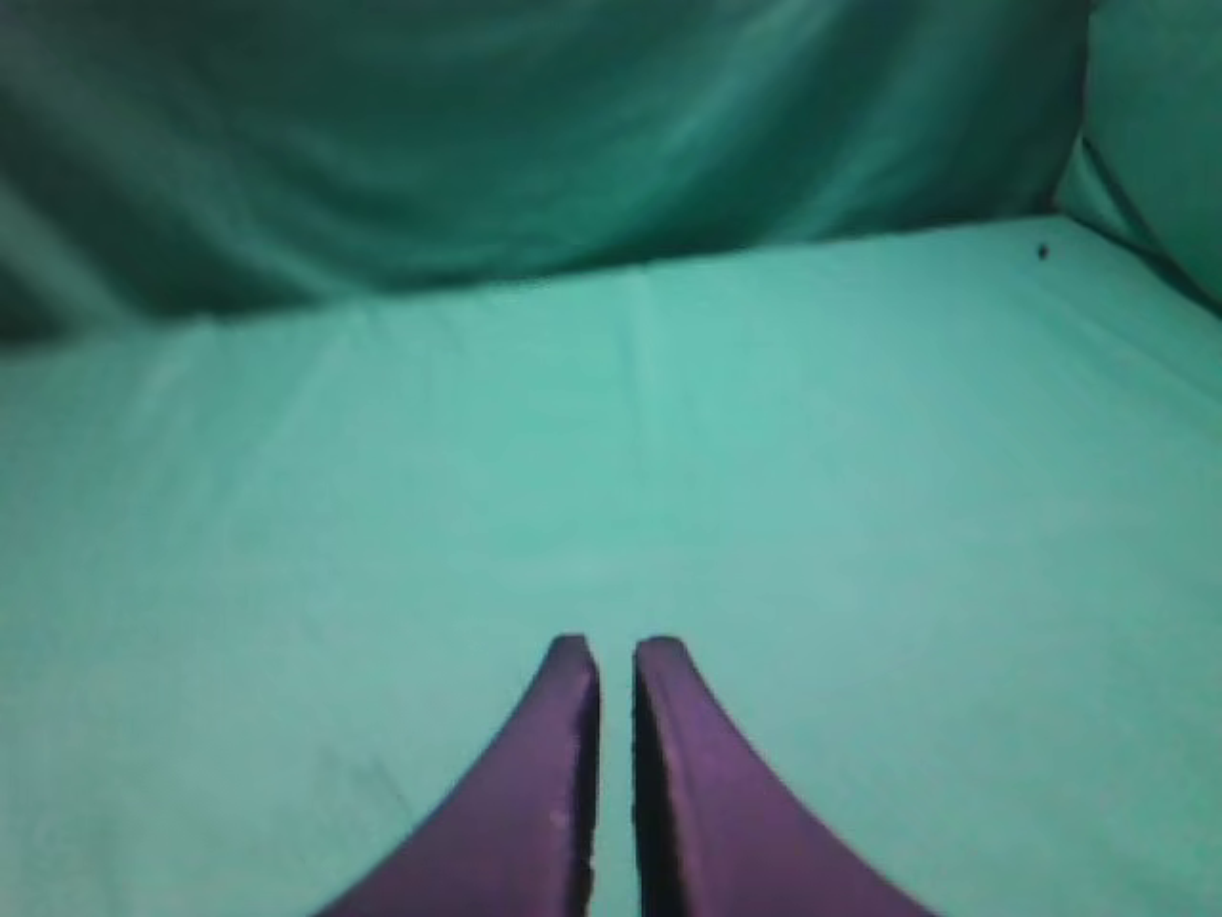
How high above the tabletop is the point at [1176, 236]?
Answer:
~1.9 cm.
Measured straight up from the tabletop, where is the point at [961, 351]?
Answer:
~0.0 cm.
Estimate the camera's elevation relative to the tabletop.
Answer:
~26.8 cm.
